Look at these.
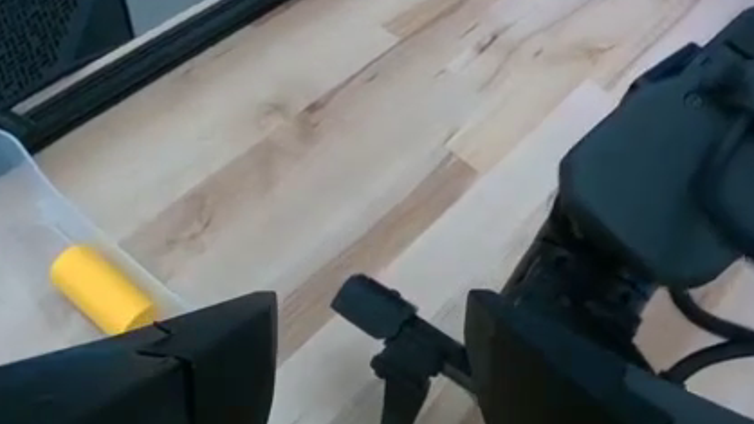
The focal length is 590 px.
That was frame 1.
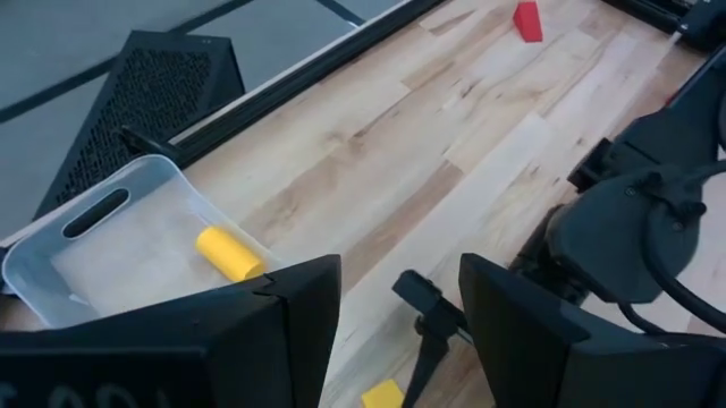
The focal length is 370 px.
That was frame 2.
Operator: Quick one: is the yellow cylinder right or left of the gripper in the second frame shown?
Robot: left
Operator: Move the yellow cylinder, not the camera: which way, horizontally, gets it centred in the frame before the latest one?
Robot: right
